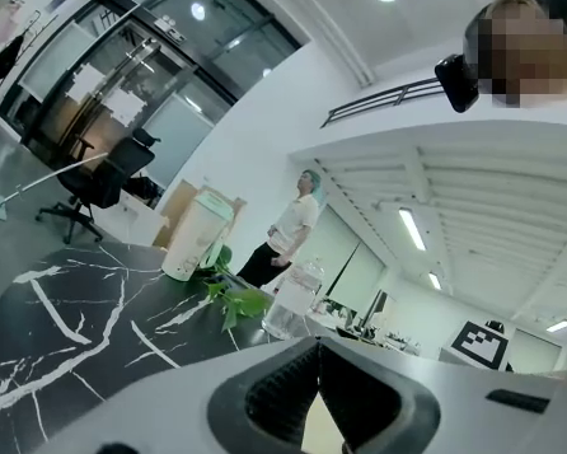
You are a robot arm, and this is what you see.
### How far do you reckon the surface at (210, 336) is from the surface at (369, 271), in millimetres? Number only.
5736

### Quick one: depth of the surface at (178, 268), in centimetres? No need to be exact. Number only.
39

